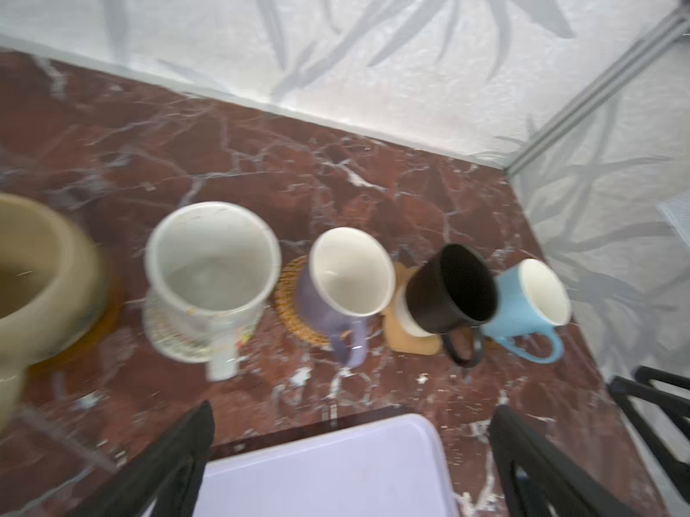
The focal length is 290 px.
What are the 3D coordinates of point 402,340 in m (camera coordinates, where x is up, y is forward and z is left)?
(-0.098, 0.372, -0.074)

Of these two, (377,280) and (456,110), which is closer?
(377,280)

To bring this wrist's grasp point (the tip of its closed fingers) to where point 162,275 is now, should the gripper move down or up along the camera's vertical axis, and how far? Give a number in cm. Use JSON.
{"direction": "up", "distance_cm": 3.9}

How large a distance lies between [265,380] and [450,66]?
54.1 centimetres

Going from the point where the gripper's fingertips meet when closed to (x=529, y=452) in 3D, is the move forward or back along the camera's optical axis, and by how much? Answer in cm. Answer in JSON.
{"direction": "back", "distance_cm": 2.0}

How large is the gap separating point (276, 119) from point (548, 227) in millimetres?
648

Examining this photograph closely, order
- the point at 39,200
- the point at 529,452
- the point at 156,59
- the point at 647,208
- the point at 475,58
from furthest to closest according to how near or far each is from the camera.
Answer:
1. the point at 647,208
2. the point at 475,58
3. the point at 156,59
4. the point at 39,200
5. the point at 529,452

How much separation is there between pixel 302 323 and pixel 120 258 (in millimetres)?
188

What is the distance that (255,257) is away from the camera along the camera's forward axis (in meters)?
0.28

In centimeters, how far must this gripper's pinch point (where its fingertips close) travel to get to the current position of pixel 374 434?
25.0

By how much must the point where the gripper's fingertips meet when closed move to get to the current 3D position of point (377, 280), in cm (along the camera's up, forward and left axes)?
(2.9, 21.3, -3.3)

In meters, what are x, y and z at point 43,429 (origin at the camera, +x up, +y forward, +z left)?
(-0.118, 0.219, 0.222)

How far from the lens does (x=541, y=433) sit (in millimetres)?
407

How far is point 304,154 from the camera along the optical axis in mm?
448

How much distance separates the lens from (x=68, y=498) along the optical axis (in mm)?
210

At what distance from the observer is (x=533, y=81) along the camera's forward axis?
556 millimetres

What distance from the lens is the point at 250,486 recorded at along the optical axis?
0.25 m

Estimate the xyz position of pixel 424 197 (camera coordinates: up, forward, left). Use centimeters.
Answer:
(10.5, 52.8, -14.5)

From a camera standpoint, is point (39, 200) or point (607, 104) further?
point (607, 104)

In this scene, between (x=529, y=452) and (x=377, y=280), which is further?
(x=377, y=280)

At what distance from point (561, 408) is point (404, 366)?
286mm

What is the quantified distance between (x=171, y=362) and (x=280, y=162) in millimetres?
275

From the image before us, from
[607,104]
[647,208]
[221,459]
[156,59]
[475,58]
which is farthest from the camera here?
[607,104]

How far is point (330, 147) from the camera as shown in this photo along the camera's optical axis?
0.48 m

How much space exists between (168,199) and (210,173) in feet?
0.20

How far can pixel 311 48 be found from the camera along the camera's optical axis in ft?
1.42

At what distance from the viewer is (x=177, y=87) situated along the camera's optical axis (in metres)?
0.41
